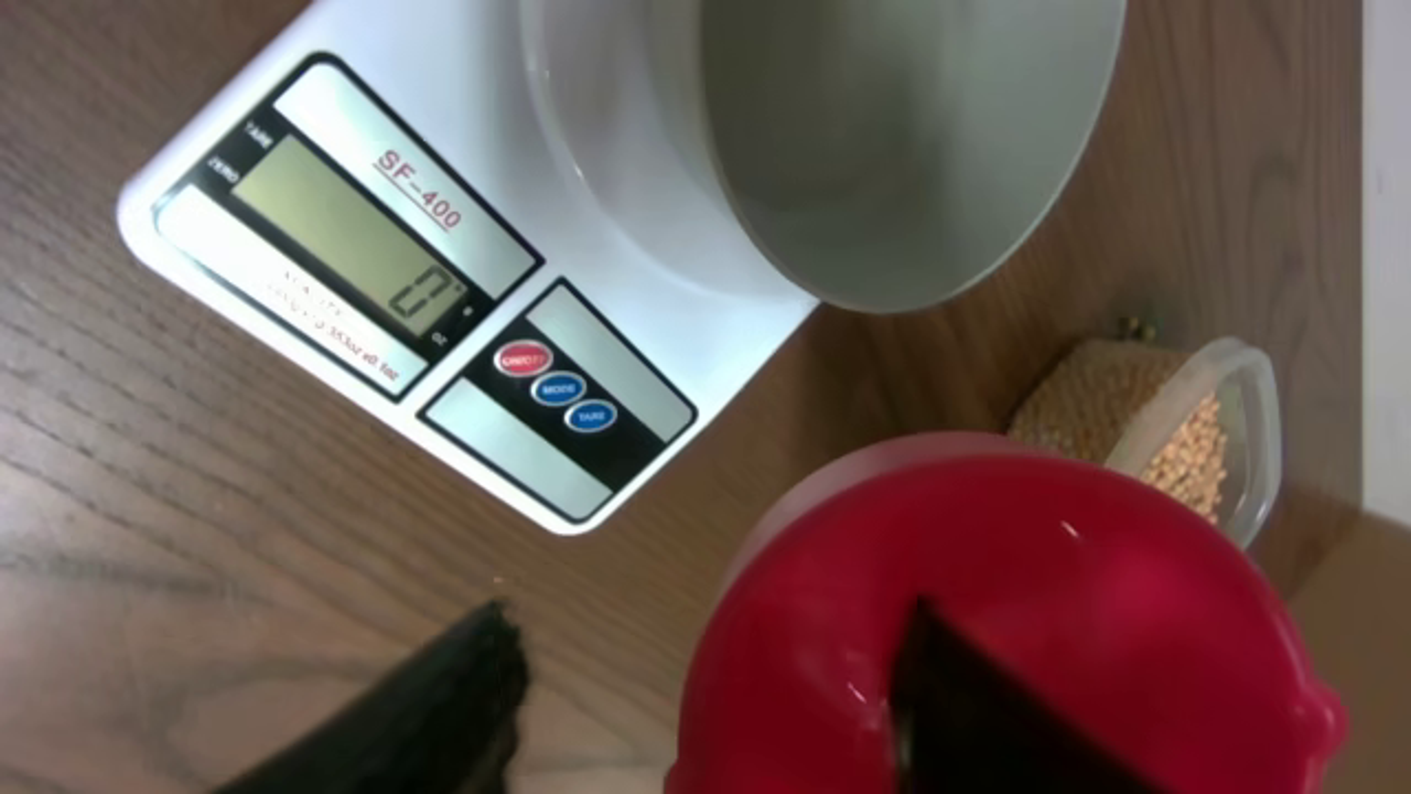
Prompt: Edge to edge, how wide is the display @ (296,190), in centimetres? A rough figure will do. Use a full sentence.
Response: The true width of the display @ (296,190) is 2 cm.

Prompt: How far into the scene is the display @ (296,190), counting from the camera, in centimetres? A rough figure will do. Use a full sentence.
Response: From where the picture was taken, the display @ (296,190) is about 16 cm away.

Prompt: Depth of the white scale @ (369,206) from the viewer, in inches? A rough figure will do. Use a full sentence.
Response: The range from the camera to the white scale @ (369,206) is 7 in.

